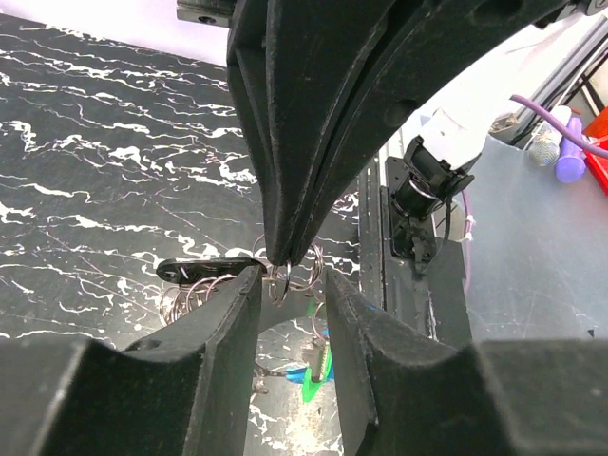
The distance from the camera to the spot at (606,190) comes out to 733 mm.
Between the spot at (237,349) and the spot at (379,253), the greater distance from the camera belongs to the spot at (379,253).
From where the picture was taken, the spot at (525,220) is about 640 mm away.
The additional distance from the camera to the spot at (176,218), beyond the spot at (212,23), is 364 mm.
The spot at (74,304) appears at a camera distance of 404 mm.
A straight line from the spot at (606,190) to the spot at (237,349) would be 908 mm long.
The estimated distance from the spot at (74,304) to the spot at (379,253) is 390 mm.
